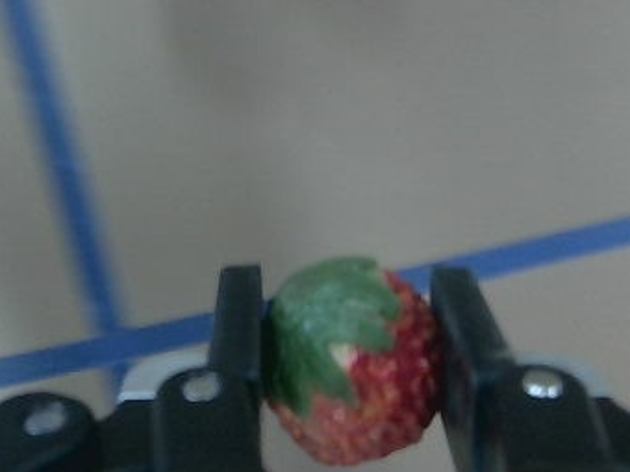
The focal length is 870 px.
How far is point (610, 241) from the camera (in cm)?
26.3
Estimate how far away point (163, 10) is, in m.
0.226
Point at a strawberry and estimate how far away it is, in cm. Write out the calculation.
Position in the image: (352, 348)
Edge pixels: (352, 258), (352, 463)
Size in pixels = 463 - 258 = 205 px
Actual size ~ 3.1 cm
Distance from the camera = focal length * actual size / size in pixels = 870 * 3.1 / 205 = 13.2 cm
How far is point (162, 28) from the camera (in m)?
0.227
